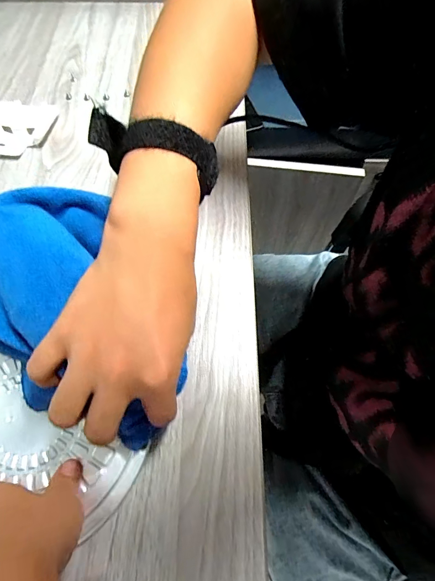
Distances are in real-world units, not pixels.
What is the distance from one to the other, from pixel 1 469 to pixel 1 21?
1.967 ft

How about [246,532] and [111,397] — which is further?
[246,532]

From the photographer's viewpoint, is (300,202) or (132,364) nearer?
(132,364)

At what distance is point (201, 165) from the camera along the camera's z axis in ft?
0.740

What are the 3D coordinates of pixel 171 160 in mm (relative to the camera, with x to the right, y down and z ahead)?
(-28, -78, 213)

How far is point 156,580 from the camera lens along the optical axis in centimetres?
23.1

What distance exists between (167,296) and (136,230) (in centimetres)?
4.2

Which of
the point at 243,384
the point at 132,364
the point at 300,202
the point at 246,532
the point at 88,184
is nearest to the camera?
the point at 132,364

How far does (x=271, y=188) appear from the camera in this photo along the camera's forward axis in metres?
0.648

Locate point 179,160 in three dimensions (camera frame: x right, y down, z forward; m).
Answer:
(-0.023, -0.079, 0.215)

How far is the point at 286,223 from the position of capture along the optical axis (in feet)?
2.418

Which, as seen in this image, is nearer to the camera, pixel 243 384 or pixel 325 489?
pixel 243 384

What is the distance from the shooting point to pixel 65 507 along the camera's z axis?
0.193m

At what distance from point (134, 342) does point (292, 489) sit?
0.303 metres

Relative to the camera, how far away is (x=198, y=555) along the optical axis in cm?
23.6

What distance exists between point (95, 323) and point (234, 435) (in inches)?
5.48

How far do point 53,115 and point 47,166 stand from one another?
76 mm

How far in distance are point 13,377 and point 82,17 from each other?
52.9cm

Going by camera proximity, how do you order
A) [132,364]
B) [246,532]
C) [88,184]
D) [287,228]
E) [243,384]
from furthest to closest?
[287,228] > [88,184] > [243,384] > [246,532] > [132,364]

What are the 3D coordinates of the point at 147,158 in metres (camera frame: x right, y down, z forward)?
(-0.042, -0.079, 0.213)

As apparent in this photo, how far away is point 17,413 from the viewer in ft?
0.905

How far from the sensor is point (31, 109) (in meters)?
0.420

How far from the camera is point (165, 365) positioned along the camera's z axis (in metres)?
0.200
